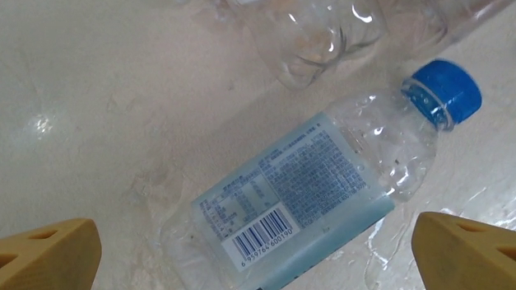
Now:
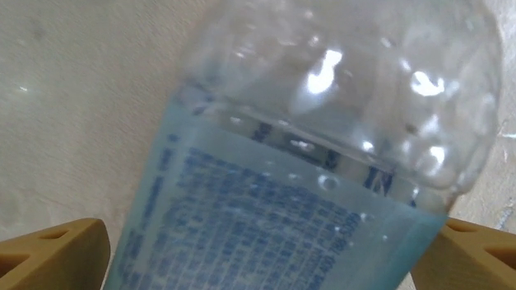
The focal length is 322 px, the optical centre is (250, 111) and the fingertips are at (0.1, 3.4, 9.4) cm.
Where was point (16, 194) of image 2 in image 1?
[170, 167]
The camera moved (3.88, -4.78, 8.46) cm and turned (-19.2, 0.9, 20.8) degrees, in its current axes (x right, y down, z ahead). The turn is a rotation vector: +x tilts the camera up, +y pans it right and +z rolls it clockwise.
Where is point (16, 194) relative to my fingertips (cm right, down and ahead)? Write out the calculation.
Same point in image 1: (170, 167)
Lens distortion: small
Corrected for the turn = (170, 167) rotated by (19.2, -0.9, -20.8) degrees = (171, 86)
Disparity in x = 171 - 16 = 155 px
Pixels from centre = 171 - 250 = -79 px
Depth = (focal length * move right - pixels from centre * move ahead) / disparity = (322 * 3.88 - (-79) * 8.46) / 155 = (1249.36 - (-668.34)) / 155 = 1917.7 / 155 = 12.4 cm
Right of the camera ~ -9.2 cm
Down from the camera ~ 3.2 cm
Offset = (right, down, depth) - fingertips = (-9.2, 3.2, 12.4) - (0.1, 3.4, 9.4) = (-9.3, -0.2, 3.0) cm
Between the fingers? no
